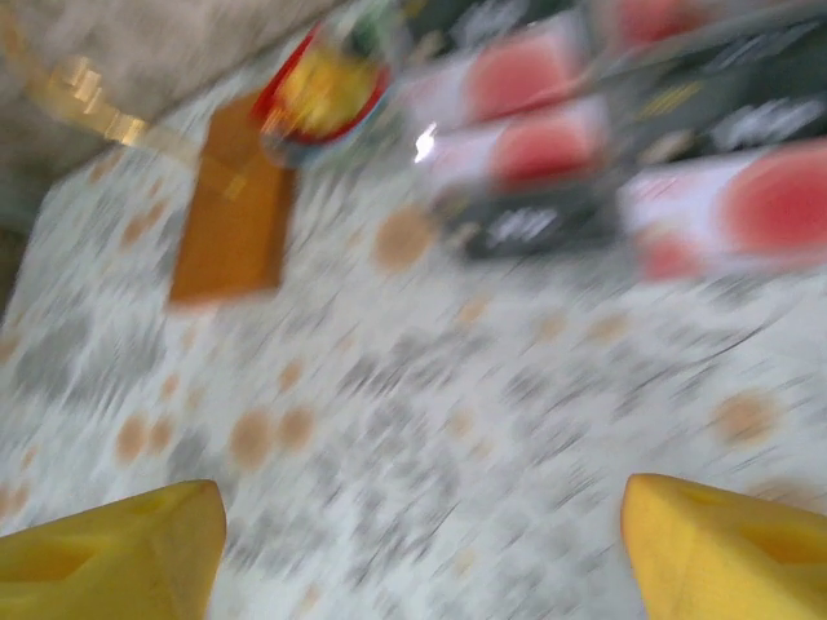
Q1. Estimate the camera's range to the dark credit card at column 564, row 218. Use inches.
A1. Measured from the camera, the dark credit card at column 564, row 218 is 9.4 inches away.

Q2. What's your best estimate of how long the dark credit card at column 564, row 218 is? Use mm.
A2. At full length, the dark credit card at column 564, row 218 measures close to 83 millimetres.

